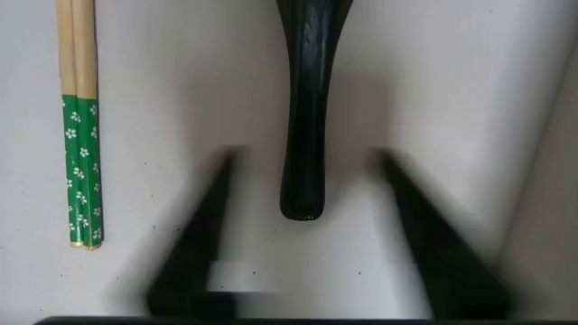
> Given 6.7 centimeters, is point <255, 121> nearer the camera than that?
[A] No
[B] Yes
A
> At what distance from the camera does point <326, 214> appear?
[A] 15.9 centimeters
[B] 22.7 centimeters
A
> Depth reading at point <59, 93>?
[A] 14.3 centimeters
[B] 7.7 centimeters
A
